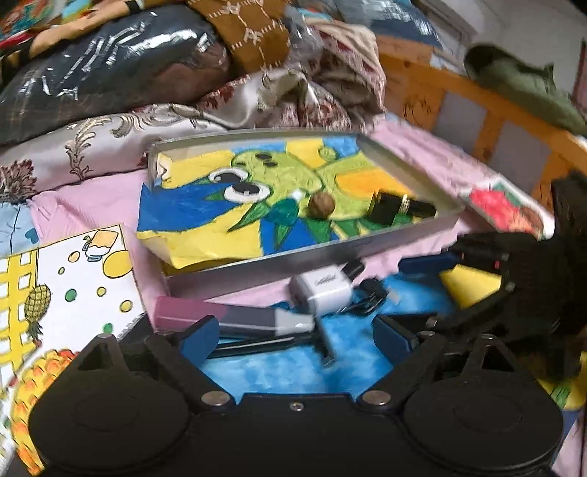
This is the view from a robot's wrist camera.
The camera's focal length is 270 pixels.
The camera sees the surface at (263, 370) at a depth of 16.7 centimetres.
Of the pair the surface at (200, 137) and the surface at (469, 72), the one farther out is the surface at (469, 72).
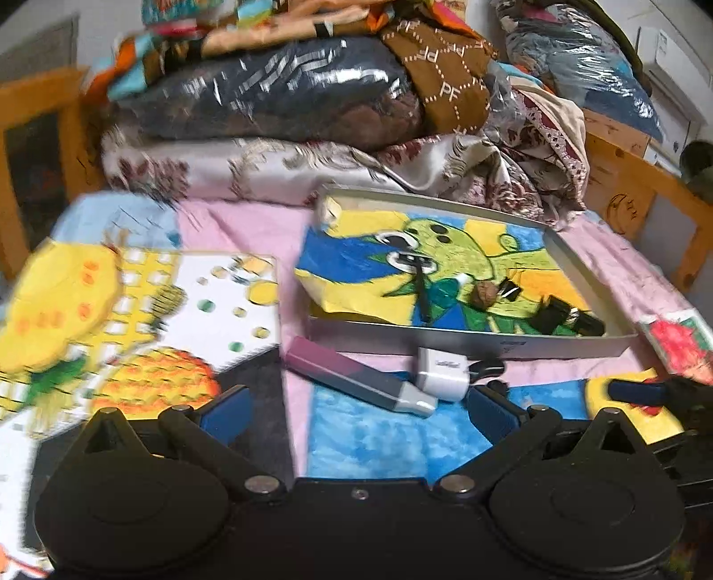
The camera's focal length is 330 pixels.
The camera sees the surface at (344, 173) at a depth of 42.1 centimetres.
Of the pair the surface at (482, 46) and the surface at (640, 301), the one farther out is the surface at (482, 46).
